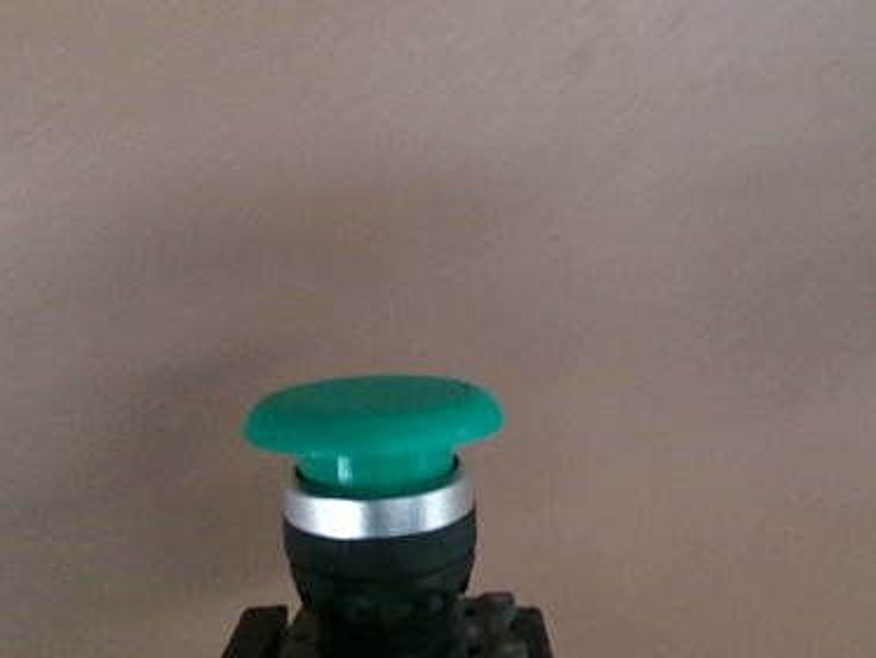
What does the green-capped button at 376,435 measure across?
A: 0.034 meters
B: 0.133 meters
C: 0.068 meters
A
